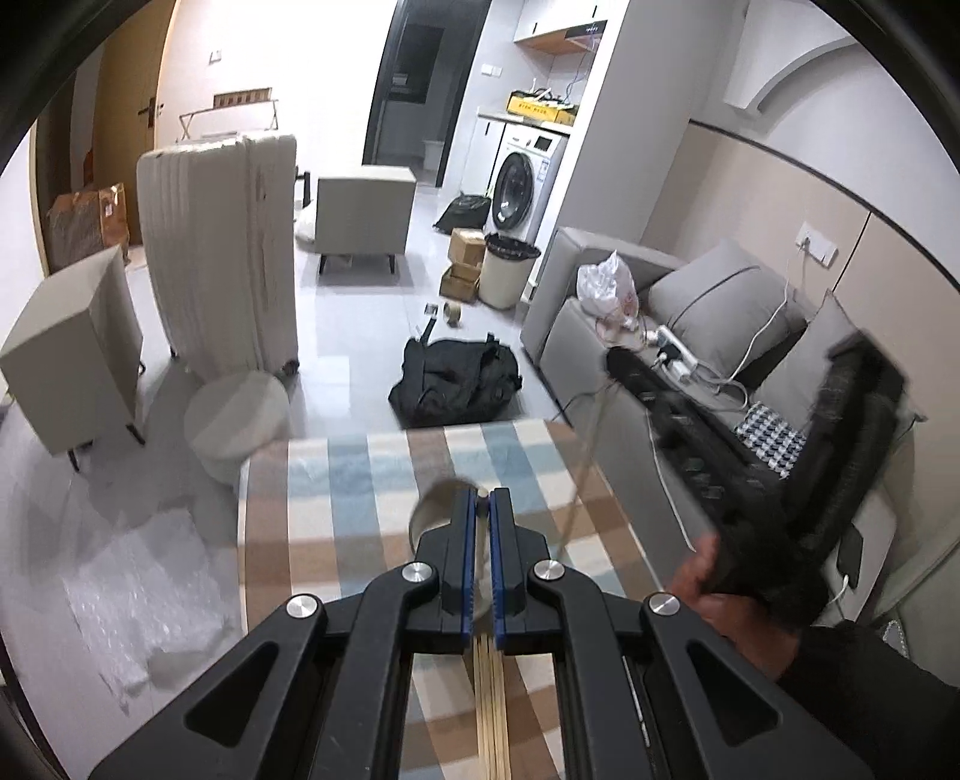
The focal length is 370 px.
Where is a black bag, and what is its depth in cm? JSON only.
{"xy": [455, 383], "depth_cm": 110.1}
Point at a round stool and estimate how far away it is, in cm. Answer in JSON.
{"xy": [238, 413], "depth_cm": 71.1}
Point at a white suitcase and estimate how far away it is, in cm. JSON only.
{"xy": [215, 201], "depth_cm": 51.8}
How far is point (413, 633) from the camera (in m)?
0.066
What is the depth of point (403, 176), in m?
1.369
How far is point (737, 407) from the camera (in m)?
0.890
